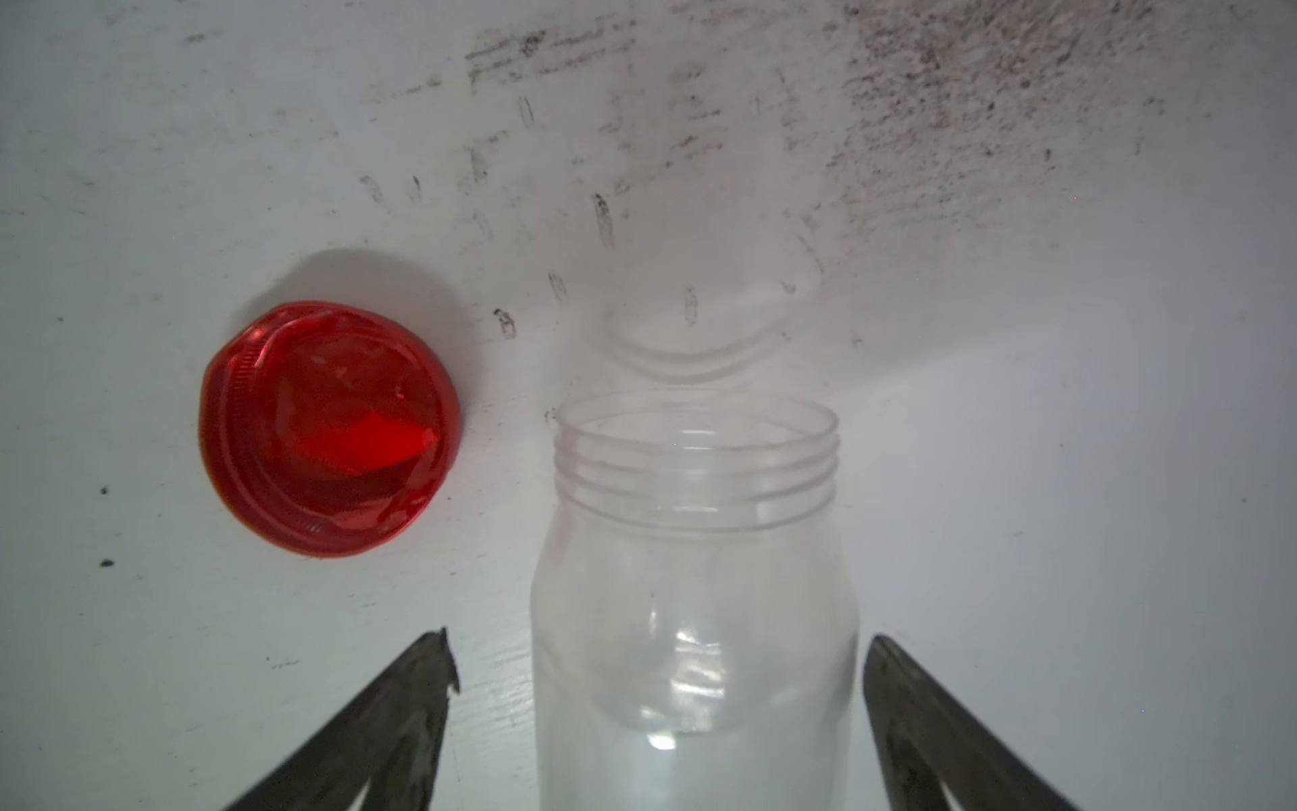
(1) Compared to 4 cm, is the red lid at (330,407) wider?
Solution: yes
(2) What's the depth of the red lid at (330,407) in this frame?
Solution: approx. 12.9 cm
